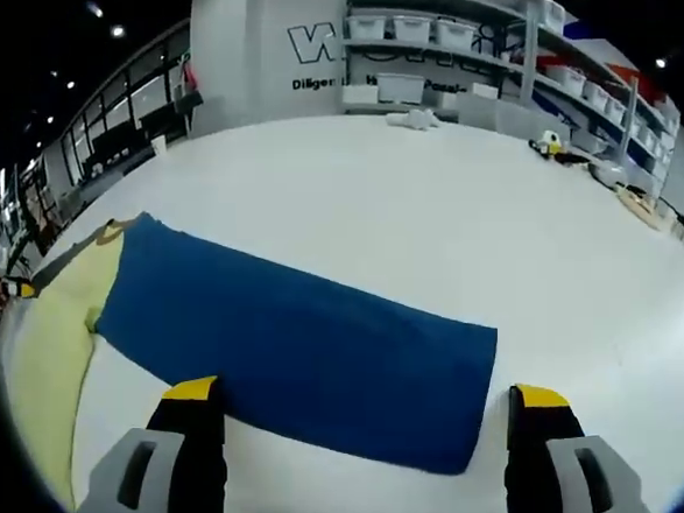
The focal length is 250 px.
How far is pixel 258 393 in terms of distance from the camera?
0.356ft

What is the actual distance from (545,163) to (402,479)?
753 mm

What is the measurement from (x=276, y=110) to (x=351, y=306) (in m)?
2.711

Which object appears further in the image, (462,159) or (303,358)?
(462,159)

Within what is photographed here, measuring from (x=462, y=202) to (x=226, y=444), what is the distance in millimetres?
310

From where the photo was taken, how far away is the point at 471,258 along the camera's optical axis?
0.185m

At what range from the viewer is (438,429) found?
0.088 metres

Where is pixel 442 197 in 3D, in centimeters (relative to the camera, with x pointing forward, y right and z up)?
(26.9, 11.7, 7.1)

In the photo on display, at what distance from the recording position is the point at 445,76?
5.887 feet

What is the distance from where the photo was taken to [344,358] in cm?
12.2

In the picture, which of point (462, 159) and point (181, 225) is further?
point (462, 159)

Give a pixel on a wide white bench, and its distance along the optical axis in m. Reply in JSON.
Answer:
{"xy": [464, 215], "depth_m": 0.239}

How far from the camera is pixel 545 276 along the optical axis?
163 millimetres

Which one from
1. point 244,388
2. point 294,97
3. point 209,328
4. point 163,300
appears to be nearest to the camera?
point 244,388

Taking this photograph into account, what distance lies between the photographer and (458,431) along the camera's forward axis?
8.6 cm

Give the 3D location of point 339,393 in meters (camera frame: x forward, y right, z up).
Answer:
(0.107, -0.002, -0.067)

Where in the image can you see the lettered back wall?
[266, 51]

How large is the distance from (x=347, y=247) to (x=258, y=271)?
7.4 centimetres

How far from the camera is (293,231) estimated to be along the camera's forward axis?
22.6 centimetres
